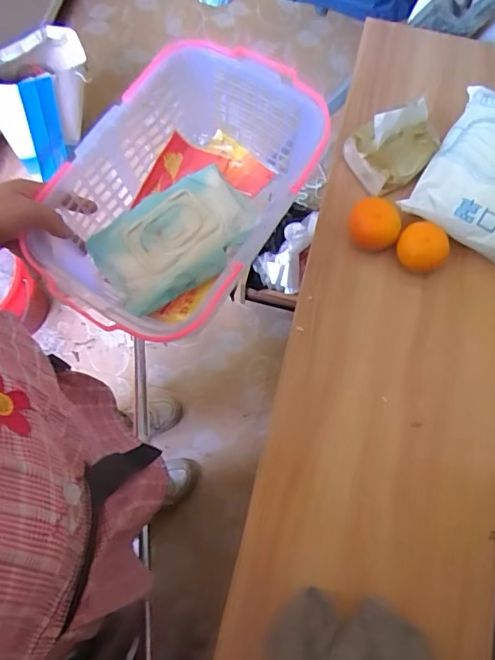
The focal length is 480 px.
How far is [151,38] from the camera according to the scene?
5.043 feet

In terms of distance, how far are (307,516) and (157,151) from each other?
507 mm

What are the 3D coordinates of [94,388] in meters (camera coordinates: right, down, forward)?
(-0.226, 0.087, 0.713)

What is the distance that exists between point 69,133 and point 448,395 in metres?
1.178

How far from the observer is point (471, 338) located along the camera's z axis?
2.151 ft

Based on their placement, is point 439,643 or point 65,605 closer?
point 65,605

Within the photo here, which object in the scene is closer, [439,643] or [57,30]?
[439,643]

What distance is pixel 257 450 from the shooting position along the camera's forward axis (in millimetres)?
1326

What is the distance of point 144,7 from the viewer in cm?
154.0

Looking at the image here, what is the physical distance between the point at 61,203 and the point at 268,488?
443 millimetres

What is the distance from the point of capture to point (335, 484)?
64.5cm

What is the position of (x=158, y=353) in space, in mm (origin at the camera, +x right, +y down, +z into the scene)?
(-255, 66, 1382)

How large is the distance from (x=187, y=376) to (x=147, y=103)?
936 mm

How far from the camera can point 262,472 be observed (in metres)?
0.666

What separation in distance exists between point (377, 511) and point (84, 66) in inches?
47.69

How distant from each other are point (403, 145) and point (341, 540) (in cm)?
54.3

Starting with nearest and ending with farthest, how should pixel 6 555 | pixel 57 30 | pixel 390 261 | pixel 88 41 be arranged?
pixel 6 555 < pixel 390 261 < pixel 57 30 < pixel 88 41

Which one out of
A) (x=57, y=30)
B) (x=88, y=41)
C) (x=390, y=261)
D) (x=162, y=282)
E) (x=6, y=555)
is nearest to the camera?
(x=6, y=555)

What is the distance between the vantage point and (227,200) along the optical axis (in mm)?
569

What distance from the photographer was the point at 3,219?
0.446 m

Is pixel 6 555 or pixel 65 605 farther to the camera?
pixel 65 605

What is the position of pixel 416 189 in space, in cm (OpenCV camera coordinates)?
(23.6, -19.6, 67.4)

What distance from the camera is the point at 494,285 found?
2.193 feet
